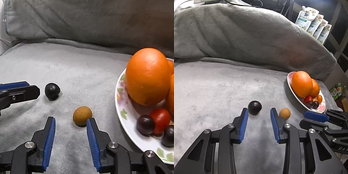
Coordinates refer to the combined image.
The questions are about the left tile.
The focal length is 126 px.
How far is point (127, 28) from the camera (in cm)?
20.9
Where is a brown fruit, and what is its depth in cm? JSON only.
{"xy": [81, 115], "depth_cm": 16.4}
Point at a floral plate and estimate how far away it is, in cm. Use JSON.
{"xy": [120, 90], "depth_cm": 16.3}
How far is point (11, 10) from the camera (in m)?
0.35
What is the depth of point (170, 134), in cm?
9.8
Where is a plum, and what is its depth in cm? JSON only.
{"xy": [52, 90], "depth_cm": 20.8}
